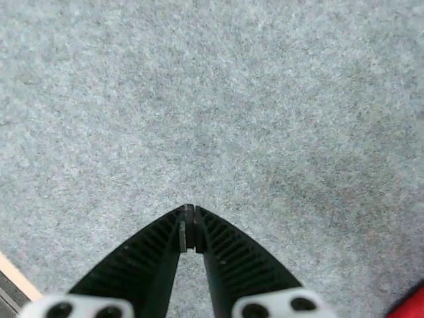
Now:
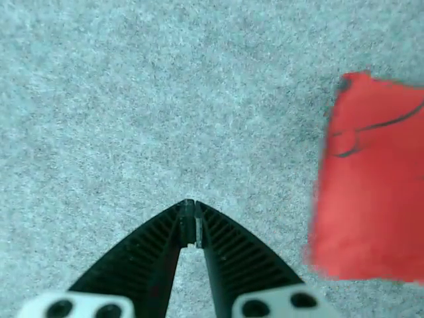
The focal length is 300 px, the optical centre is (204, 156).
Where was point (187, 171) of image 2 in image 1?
[336, 225]
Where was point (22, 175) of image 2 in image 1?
[170, 162]
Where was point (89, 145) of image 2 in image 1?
[255, 161]
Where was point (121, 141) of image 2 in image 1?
[288, 171]
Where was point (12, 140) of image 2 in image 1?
[181, 124]
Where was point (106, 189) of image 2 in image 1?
[247, 209]
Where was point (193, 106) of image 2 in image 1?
[375, 168]
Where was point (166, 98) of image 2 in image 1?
[354, 150]
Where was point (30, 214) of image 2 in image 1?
[157, 202]
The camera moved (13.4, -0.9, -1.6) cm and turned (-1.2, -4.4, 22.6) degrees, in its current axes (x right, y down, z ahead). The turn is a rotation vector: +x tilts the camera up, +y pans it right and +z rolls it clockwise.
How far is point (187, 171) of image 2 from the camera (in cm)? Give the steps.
In image 1: (336, 225)
Lens distortion: small
With the camera's turn undone = (336, 225) rotated by (1.2, 4.4, -22.6) degrees = (380, 159)
Parallax in x = 380 - 187 = 193 px
Pixels from centre = 380 - 204 = 176 px
Depth = (focal length * move right - pixels from centre * move ahead) / parallax = (300 * 13.4 - 176 * (-1.6)) / 193 = (4020 - (-281.6)) / 193 = 4301.6 / 193 = 22.3 cm
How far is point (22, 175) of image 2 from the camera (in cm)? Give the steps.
In image 1: (170, 162)
Lens distortion: small
With the camera's turn undone = (170, 162) rotated by (1.2, 4.4, -22.6) degrees = (196, 164)
Parallax in x = 196 - 22 = 174 px
Pixels from centre = 196 - 204 = -8 px
Depth = (focal length * move right - pixels from centre * move ahead) / parallax = (300 * 13.4 - (-8) * (-1.6)) / 174 = (4020 - 12.8) / 174 = 4007.2 / 174 = 23.0 cm
